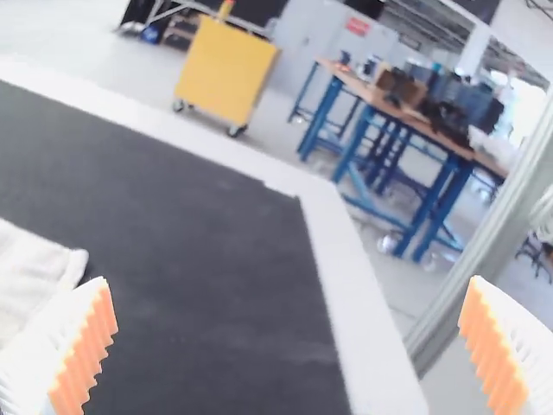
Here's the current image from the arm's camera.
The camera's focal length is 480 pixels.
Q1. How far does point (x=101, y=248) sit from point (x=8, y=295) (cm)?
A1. 15.8

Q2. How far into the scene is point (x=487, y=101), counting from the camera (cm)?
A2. 262.3

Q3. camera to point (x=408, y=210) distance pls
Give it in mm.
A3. 3493

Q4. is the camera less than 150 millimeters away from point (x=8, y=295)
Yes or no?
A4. no

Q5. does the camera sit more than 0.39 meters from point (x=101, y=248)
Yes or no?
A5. yes

